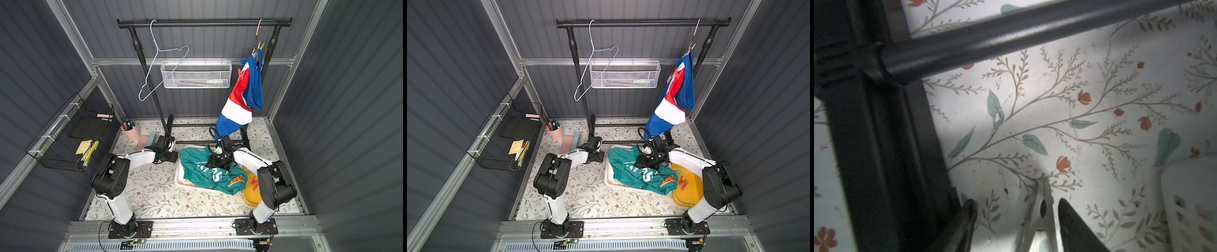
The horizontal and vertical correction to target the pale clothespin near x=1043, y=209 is 19 mm to the right and 3 mm down.
